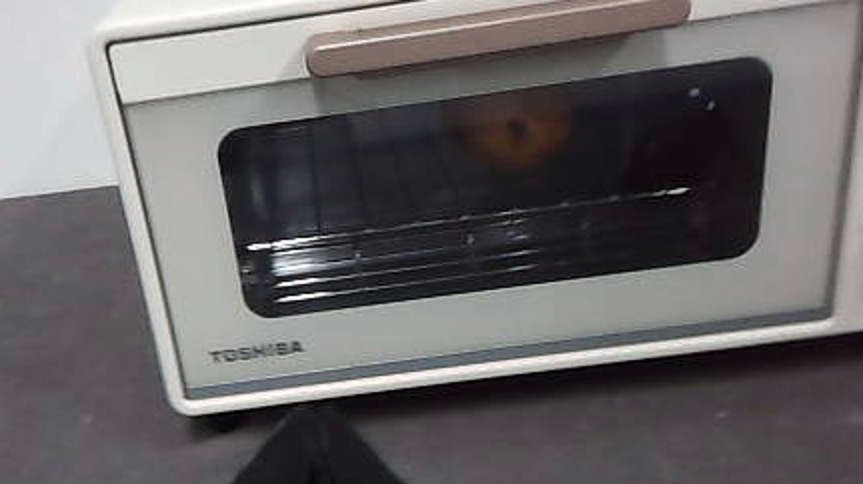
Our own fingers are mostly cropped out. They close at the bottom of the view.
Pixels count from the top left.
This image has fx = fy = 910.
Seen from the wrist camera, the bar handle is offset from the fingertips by 64 mm right.
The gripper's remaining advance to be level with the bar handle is 225 mm.
